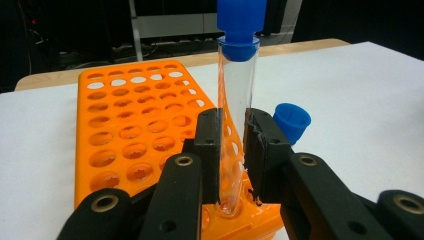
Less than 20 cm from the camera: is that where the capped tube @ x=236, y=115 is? Yes.
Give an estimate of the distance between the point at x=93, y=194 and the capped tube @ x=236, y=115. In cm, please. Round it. The distance is about 5 cm.
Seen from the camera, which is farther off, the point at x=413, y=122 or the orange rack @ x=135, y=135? The point at x=413, y=122 is farther.
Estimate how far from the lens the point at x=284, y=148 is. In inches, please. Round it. 3 in.
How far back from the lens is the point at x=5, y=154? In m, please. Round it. The depth is 0.21 m.
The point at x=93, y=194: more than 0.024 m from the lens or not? Yes.
